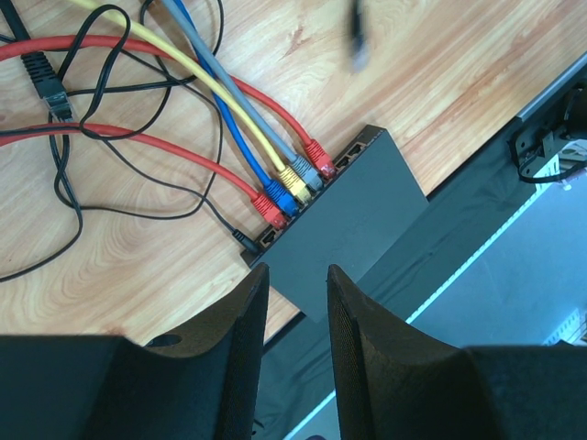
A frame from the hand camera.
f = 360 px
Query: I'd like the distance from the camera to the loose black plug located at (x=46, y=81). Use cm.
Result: about 19.5 cm
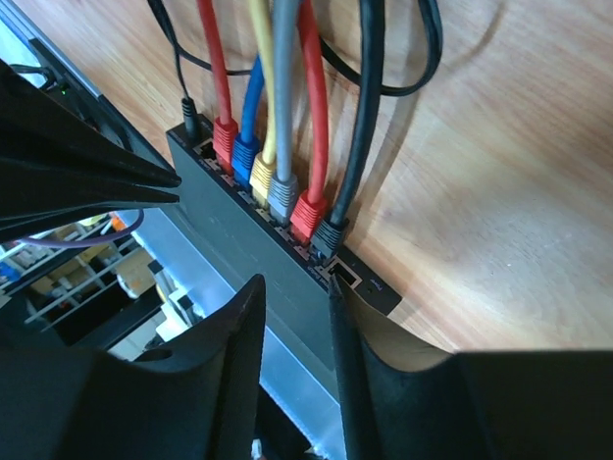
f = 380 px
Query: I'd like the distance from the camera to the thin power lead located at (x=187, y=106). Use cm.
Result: about 19.7 cm
